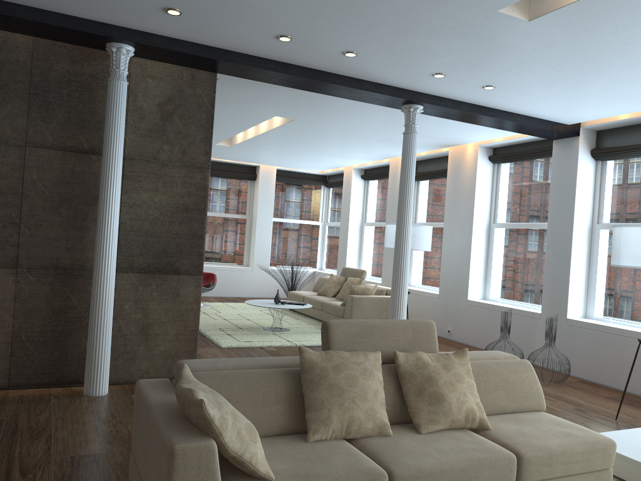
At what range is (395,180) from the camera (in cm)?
1034

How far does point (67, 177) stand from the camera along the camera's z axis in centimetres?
469

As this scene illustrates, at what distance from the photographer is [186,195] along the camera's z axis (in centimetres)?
513

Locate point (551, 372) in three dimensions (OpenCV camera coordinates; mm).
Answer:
(2669, 1521, 6406)

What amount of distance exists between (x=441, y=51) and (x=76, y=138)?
3.13 m

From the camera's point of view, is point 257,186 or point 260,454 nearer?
point 260,454

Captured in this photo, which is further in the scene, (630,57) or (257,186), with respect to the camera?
(257,186)

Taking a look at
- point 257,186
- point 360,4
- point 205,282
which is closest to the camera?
point 360,4

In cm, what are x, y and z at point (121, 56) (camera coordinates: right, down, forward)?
(-164, -151, 458)

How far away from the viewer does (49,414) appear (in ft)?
13.2

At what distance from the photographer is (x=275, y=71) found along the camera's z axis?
16.5 ft

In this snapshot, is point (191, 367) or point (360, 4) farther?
point (360, 4)

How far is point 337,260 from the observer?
1296 centimetres

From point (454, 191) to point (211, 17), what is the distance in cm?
558

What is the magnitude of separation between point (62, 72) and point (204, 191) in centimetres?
154

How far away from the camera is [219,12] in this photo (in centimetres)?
402

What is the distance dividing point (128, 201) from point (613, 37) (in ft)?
13.3

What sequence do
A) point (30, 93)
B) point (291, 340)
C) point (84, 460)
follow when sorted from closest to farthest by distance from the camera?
point (84, 460), point (30, 93), point (291, 340)

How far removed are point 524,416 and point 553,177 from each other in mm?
4389

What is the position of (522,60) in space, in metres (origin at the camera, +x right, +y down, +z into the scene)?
(1.66, -1.48, 4.56)

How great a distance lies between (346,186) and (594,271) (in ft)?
20.1

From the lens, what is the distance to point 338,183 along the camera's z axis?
12870 millimetres

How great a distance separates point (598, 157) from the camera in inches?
266
